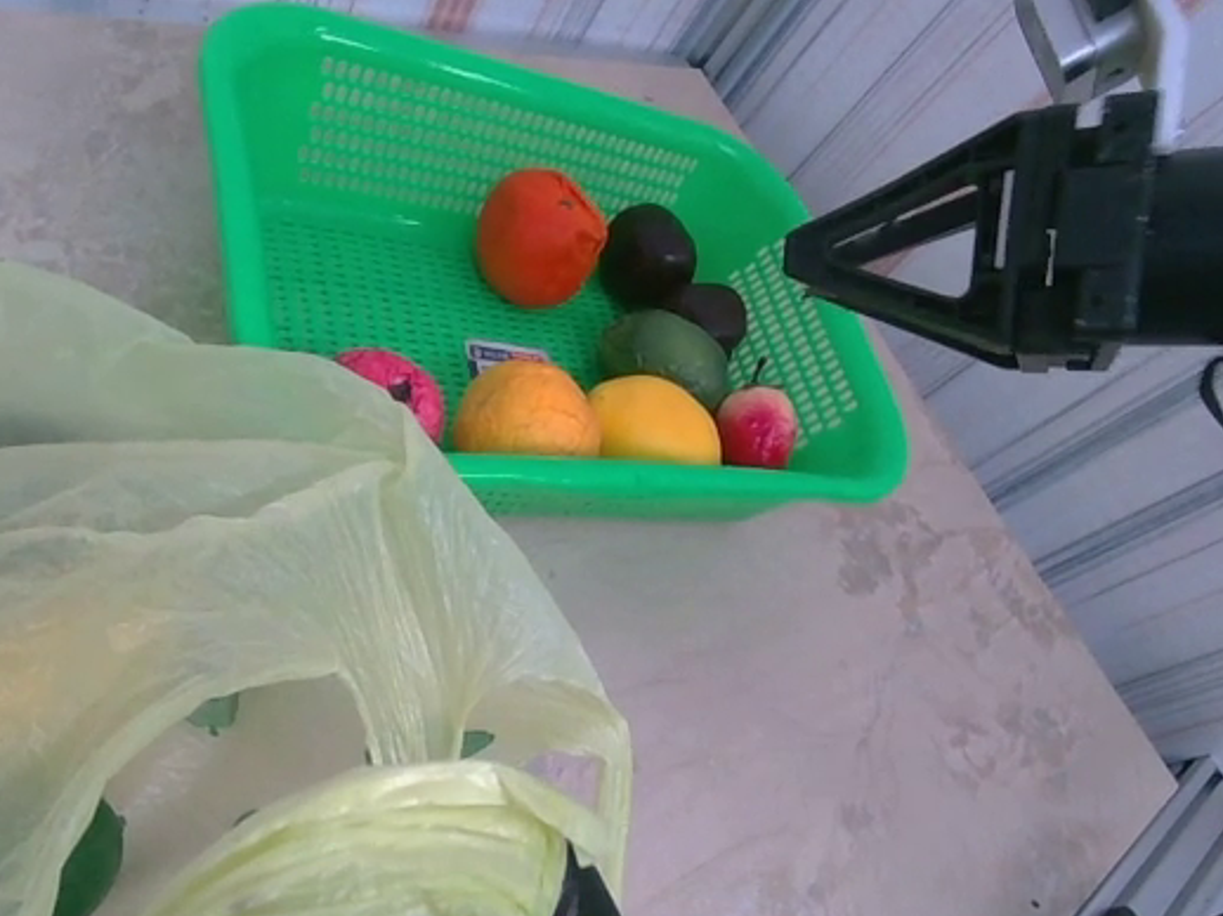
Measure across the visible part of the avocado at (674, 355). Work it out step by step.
Real size ~ 7.4 cm
Edges: (602, 333), (726, 372)
Size in the image = sqrt((726 - 602)**2 + (372 - 333)**2) = 130 px
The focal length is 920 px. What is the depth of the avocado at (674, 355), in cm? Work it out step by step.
Depth = focal length * real size / size in the image = 920 * 7.4 / 130 = 52.4 cm
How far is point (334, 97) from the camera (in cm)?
46.8
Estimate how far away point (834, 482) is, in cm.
47.5
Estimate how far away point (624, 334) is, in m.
0.525
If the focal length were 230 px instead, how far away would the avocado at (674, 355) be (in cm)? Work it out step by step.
Depth = focal length * real size / size in the image = 230 * 7.4 / 130 = 13.1 cm
